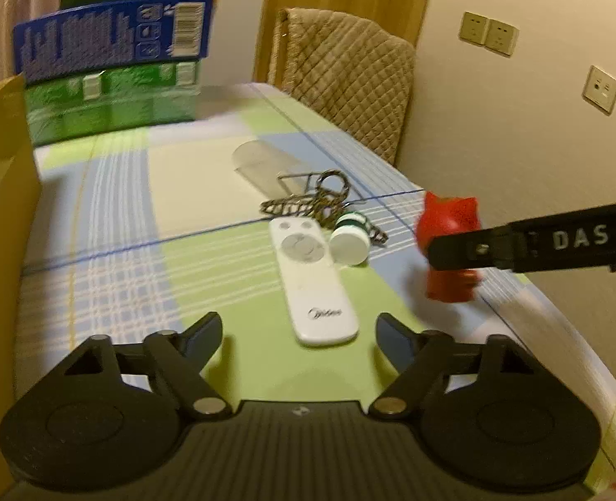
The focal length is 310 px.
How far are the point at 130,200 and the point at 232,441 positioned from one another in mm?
266

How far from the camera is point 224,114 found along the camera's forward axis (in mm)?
443

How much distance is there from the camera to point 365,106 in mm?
724

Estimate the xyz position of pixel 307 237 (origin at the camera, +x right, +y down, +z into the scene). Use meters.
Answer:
(-0.001, -0.010, 0.236)

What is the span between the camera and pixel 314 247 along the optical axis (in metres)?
0.228

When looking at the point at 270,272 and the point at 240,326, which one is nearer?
the point at 240,326

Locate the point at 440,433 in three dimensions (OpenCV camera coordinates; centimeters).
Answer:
(2.6, 3.7, 4.9)

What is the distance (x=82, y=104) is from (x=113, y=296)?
0.304m

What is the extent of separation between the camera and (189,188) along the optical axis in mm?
282

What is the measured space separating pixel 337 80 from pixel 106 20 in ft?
1.710

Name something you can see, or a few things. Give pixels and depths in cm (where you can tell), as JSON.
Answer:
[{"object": "smooth white plastic remote", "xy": [313, 281], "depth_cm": 20.3}, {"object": "clear cup", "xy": [260, 161]}, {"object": "round white jar", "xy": [350, 244], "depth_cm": 23.0}, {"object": "checked cloth tabletop", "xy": [113, 236], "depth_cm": 21.6}]

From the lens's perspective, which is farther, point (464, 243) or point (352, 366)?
point (352, 366)

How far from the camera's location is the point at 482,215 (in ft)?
2.499

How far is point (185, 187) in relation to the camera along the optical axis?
28.1 cm

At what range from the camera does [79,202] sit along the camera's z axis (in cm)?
23.6

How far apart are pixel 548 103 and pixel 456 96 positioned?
0.275m

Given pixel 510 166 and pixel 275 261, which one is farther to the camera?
pixel 510 166

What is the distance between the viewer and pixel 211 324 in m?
0.126
